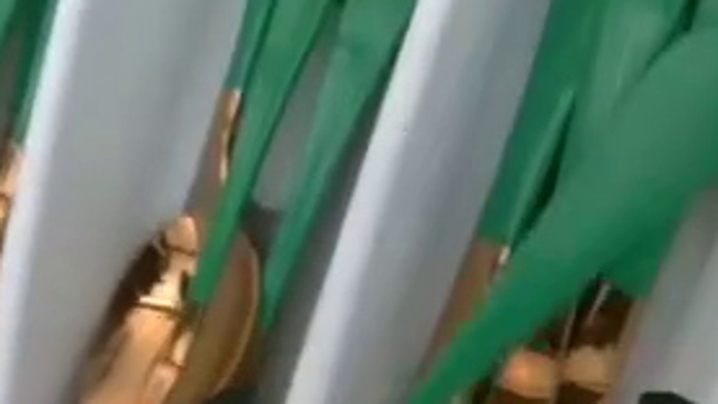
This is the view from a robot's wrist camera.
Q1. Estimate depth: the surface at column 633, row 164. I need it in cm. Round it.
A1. 14

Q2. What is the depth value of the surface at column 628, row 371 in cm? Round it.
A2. 15

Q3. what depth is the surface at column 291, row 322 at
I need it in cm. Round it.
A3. 16

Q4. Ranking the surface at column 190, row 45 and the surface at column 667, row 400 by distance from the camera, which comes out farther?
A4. surface at column 190, row 45

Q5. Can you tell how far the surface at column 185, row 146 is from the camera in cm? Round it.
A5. 17

